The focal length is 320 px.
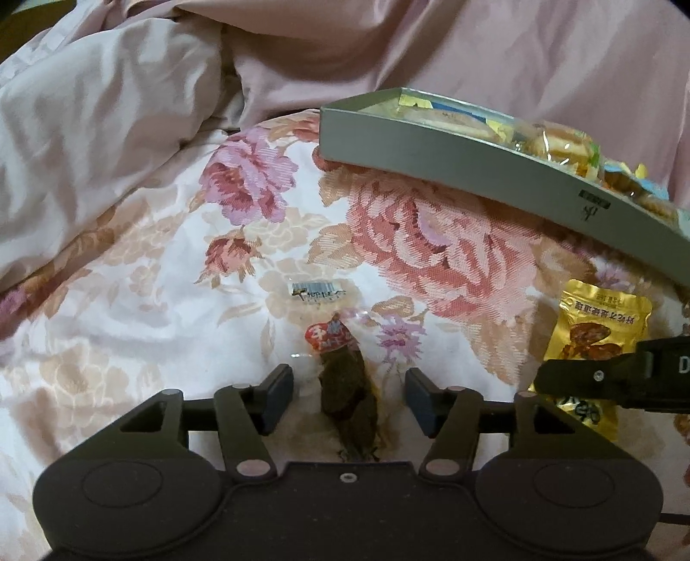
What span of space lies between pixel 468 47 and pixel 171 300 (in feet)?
1.731

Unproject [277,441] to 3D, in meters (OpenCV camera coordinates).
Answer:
(-0.032, 0.065, 0.133)

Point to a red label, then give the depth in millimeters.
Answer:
(328, 336), 176 millimeters

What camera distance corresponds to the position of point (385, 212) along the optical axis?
0.767 feet

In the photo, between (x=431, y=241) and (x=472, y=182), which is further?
(x=431, y=241)

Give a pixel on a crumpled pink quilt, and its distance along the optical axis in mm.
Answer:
[108,130], 181 mm

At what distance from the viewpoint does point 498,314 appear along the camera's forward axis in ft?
0.648

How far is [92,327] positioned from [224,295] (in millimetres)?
92

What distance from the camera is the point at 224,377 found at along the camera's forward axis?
151 mm

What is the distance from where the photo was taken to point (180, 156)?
0.296 metres

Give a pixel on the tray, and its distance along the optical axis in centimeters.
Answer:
(453, 151), 16.7 centimeters

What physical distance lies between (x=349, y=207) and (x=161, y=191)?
0.190 m

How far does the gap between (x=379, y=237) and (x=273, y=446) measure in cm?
15.9

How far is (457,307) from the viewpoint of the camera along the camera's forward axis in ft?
0.664

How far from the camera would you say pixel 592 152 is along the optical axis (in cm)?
14.9

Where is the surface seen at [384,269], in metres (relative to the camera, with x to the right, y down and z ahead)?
(0.024, -0.019, 0.218)

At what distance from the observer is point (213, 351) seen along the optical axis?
6.35 inches

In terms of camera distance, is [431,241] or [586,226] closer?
[586,226]

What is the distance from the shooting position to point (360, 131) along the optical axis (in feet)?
0.594

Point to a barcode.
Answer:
(317,294)

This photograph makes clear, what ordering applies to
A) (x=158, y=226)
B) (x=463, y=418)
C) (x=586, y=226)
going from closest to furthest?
(x=463, y=418) → (x=586, y=226) → (x=158, y=226)
